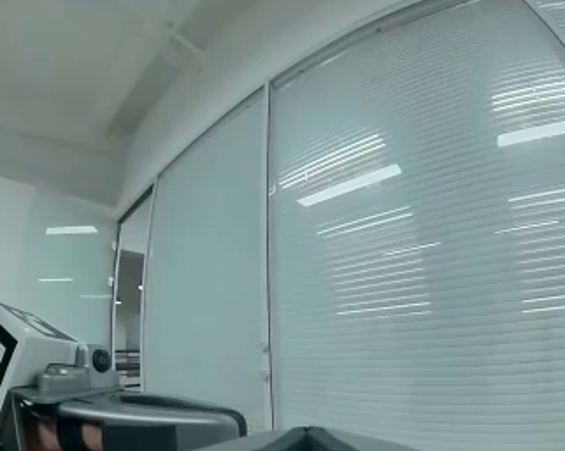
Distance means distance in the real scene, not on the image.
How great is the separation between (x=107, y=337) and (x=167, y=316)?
51.51 inches

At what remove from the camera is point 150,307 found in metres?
1.483

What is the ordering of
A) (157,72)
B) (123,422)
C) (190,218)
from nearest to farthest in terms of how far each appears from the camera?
(123,422) → (190,218) → (157,72)

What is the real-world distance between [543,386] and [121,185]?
10.778 feet

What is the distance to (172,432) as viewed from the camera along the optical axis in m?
0.102

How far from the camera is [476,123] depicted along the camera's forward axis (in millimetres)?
617

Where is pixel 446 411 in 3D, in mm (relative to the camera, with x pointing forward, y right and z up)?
(442, 384, -412)

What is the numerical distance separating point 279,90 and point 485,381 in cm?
134.5

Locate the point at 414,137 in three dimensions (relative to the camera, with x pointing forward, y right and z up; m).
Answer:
(0.727, 0.372, 0.268)

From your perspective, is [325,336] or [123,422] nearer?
[123,422]

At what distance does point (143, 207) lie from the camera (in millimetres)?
2168

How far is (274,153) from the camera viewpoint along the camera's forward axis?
1.111 meters

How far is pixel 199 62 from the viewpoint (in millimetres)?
2134

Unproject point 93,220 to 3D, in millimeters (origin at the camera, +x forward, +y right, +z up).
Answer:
(2351, -1814, 133)

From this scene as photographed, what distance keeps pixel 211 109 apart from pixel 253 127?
1.785 ft

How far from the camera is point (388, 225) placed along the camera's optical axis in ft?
2.294

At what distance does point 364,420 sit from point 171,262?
1.255 meters

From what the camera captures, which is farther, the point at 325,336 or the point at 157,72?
the point at 157,72

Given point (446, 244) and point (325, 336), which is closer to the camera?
point (446, 244)

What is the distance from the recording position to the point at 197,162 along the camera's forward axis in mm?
1545

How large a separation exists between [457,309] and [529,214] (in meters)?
0.280

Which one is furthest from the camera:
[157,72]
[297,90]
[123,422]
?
[157,72]

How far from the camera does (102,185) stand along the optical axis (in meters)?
2.620
